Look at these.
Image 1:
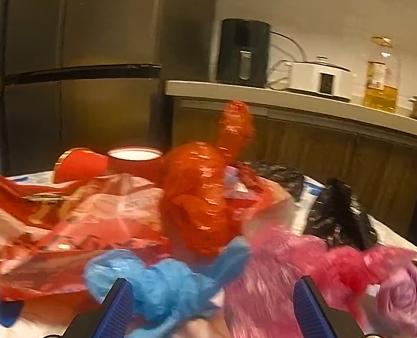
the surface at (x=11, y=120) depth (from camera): 106 cm
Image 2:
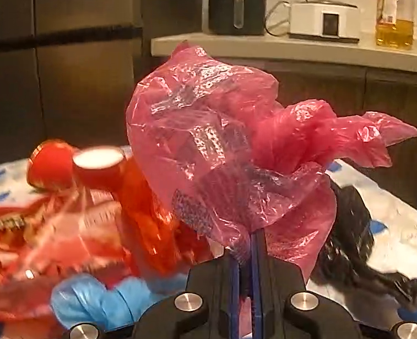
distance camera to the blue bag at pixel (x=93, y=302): 19 cm
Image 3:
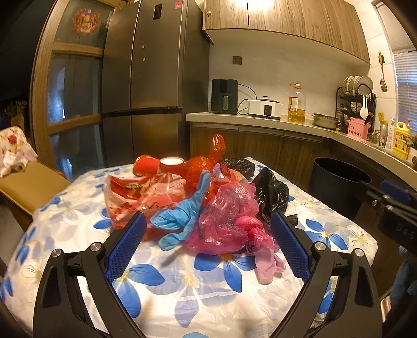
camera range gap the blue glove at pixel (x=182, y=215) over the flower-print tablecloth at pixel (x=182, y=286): 6 cm
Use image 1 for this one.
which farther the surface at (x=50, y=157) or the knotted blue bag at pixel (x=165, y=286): the surface at (x=50, y=157)
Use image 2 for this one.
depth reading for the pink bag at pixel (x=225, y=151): 12 cm
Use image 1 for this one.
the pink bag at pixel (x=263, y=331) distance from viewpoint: 13 cm
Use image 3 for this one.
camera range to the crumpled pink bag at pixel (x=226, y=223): 21 cm
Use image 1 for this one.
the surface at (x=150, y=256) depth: 20 cm
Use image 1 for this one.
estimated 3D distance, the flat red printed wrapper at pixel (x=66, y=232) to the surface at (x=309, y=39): 146 cm
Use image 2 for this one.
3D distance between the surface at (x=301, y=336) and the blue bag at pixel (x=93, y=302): 15 cm
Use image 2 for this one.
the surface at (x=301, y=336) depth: 7 cm
